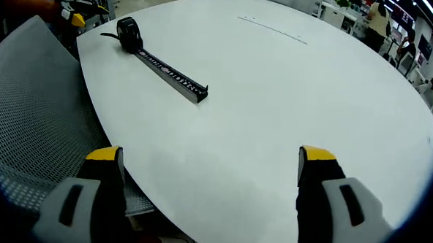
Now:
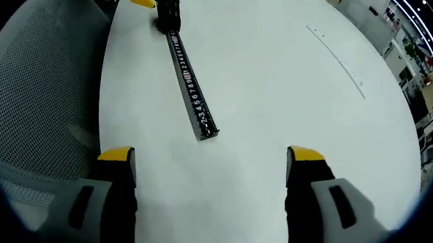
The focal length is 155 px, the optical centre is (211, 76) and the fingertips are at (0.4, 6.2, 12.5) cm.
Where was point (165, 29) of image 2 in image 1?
[131, 49]
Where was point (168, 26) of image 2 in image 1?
[134, 46]
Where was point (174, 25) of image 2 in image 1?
[138, 45]
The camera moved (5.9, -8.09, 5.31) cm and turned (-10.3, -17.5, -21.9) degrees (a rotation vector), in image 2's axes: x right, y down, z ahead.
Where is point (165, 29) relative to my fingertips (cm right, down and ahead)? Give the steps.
Match in image 1: (131, 49)
Lens distortion: too large to triangulate
Estimated depth: about 31.0 cm
Right of the camera: about -9.9 cm
Down from the camera: about -10.2 cm
Offset = (right, down, depth) - fingertips = (-9.9, -10.2, 31.0) - (0.4, 6.2, 12.5) = (-10.3, -16.4, 18.5) cm
Between the fingers? no
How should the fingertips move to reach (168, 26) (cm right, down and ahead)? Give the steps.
Match in image 1: (134, 46)
Lens distortion: too large to triangulate
Estimated depth: about 30.6 cm
Right of the camera: about -9.1 cm
Down from the camera: about -10.7 cm
Offset = (right, down, depth) - fingertips = (-9.1, -10.7, 30.6) - (0.4, 6.2, 12.5) = (-9.5, -16.9, 18.1) cm
Between the fingers? no
